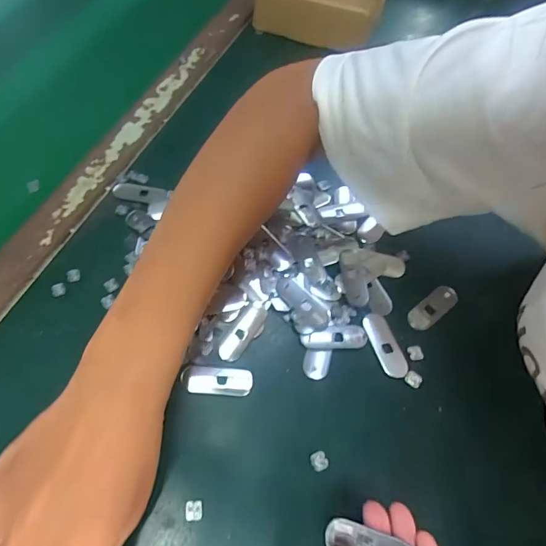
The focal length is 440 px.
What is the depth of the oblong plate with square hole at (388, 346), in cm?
33.3
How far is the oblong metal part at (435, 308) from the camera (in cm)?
35.1
